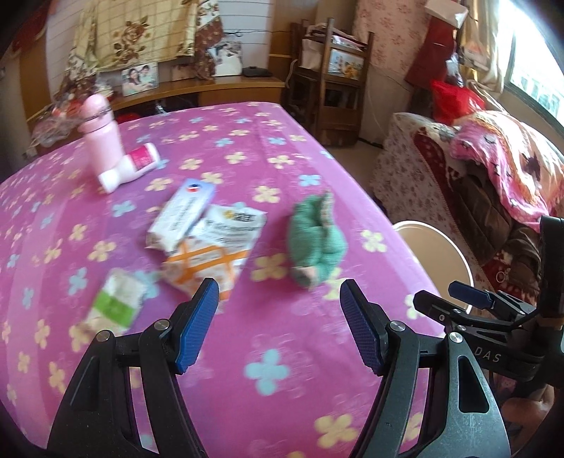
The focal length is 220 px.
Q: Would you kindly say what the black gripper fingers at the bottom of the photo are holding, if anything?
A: The gripper fingers are open and aren't holding anything.
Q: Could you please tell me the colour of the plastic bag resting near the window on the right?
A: The plastic bag is red.
Q: How far off is the pink flowered tablecloth at pixel (268, 384) from whoever took this picture, in cm?
A: 15.5 centimetres.
Q: which of the wooden shelf at pixel (338, 88) and the point at (172, 264) does the camera see from farther away
A: The wooden shelf at pixel (338, 88).
Q: Does the point at (132, 218) sit beyond the 43 centimetres mark from the camera? (Y/N)
A: N.
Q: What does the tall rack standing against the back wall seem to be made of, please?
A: It seems to be made of dark brown wood.
